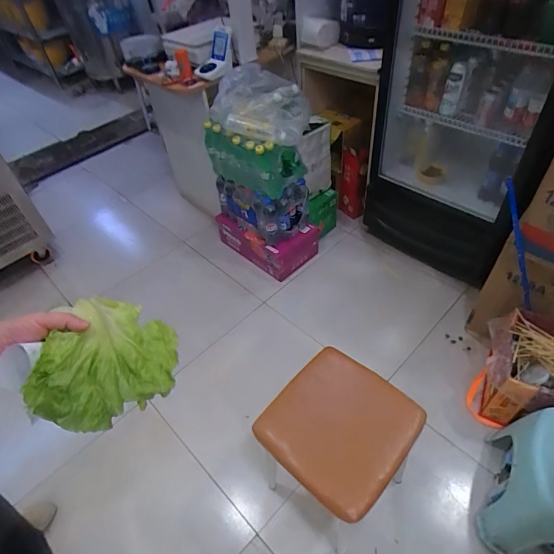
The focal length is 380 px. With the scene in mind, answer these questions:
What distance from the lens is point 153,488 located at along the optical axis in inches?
47.45

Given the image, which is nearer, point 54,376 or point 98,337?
point 54,376

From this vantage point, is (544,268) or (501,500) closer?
(501,500)

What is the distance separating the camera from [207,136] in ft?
5.15

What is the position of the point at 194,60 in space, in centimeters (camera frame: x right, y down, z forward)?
(-37.4, -98.1, 171.8)

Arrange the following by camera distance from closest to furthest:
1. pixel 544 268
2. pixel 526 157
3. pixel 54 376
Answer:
pixel 54 376 < pixel 544 268 < pixel 526 157

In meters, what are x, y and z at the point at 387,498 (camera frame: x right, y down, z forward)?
(0.329, 0.660, 1.132)

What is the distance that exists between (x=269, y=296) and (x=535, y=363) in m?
0.99

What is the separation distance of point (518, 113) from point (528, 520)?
1181 mm

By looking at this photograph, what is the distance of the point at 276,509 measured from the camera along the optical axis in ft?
3.72

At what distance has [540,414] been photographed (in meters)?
1.00

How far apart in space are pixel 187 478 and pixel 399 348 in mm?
902

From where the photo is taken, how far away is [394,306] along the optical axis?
162.6 centimetres

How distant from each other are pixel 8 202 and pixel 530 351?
7.041 ft

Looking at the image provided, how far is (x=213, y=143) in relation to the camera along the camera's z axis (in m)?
1.56

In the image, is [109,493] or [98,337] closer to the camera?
[98,337]

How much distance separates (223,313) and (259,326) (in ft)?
0.68

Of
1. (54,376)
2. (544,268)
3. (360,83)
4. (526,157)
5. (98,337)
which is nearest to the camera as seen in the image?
(54,376)

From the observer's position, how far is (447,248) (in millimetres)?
1597

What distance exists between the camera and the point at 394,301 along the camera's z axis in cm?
164.0

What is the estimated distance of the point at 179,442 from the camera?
1.29 metres

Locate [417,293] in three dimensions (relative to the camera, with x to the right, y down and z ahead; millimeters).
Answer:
(610, 73, 1646)

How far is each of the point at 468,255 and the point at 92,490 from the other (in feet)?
5.22
